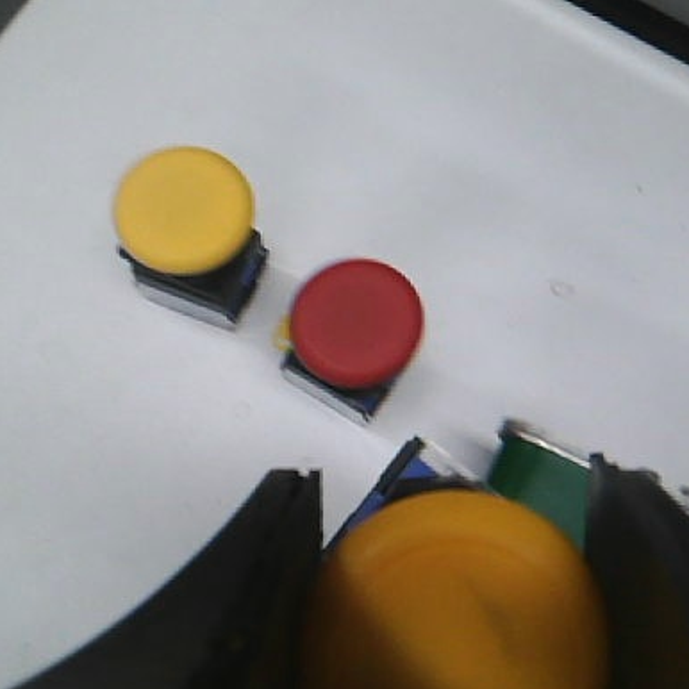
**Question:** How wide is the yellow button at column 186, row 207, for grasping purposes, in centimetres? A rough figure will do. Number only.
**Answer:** 4

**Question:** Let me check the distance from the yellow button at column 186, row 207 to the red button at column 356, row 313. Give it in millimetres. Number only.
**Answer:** 56

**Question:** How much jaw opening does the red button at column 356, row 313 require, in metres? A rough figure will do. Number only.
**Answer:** 0.04

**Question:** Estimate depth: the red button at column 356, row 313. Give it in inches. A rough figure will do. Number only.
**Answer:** 10

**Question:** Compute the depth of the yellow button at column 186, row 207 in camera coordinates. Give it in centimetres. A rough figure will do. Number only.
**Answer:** 25

